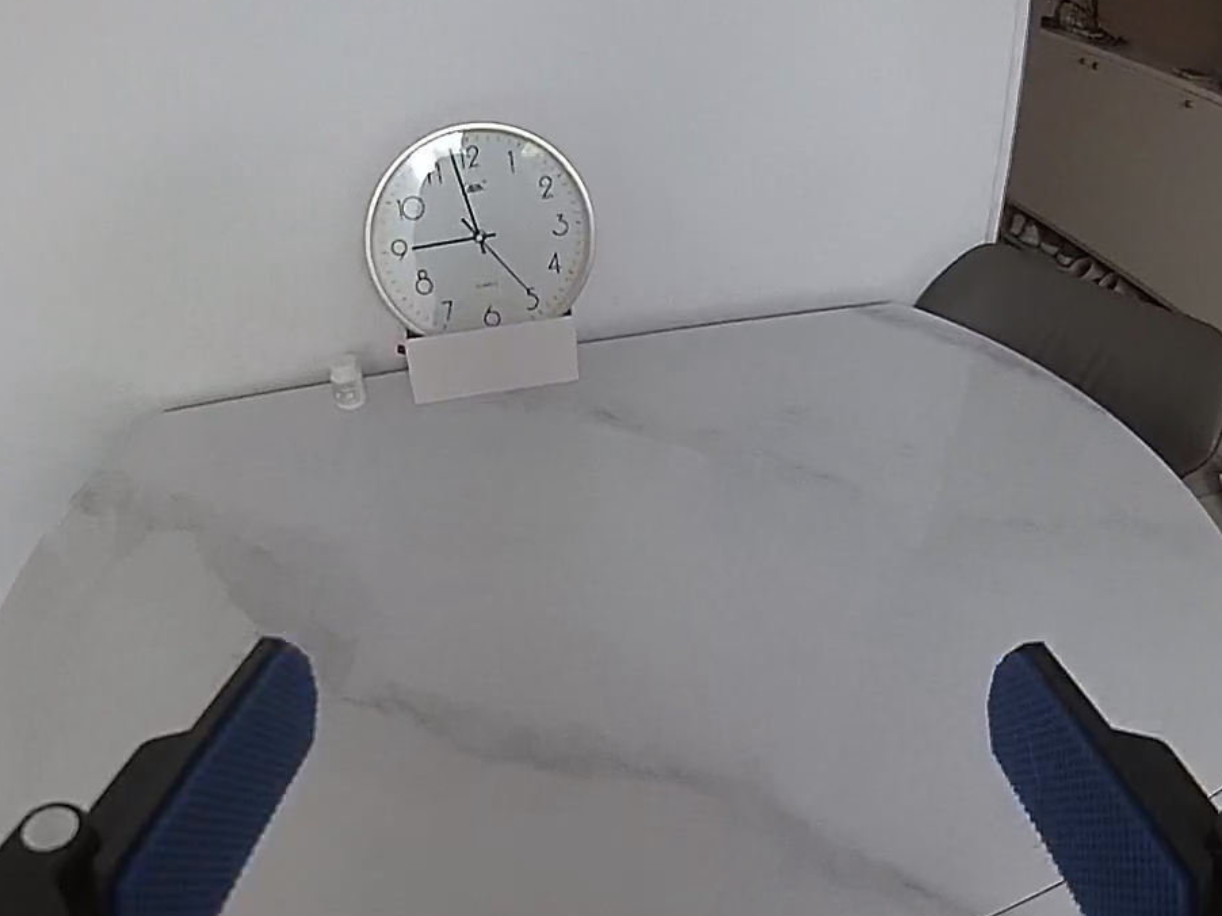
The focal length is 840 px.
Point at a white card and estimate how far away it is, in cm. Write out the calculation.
Pixel: (493, 366)
Endpoints: (409, 373), (577, 348)
Apparent size = sqrt((577 - 409)^2 + (373 - 348)^2) = 170 px
True size ≈ 19.2 cm
Distance = focal length * true size / apparent size = 840 * 19.2 / 170 = 94.9 cm
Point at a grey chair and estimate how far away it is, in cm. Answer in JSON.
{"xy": [1087, 342], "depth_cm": 99.4}
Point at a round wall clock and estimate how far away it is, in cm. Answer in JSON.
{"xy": [480, 226], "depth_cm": 88.8}
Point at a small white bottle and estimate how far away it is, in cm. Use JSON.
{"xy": [348, 382], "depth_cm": 90.7}
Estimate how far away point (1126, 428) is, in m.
0.886
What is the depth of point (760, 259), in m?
1.057
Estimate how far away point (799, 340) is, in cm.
104.2
